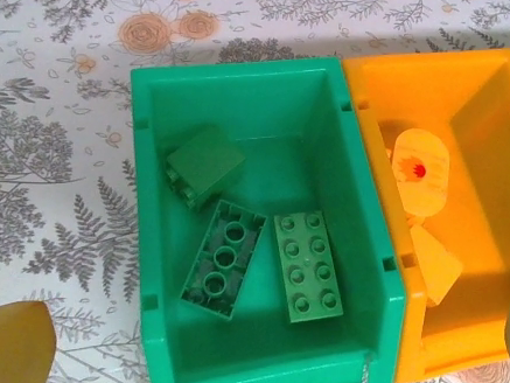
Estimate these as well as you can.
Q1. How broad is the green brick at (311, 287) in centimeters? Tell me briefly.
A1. Approximately 3.1 cm.

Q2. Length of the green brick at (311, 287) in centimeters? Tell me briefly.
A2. 6.3 cm or so.

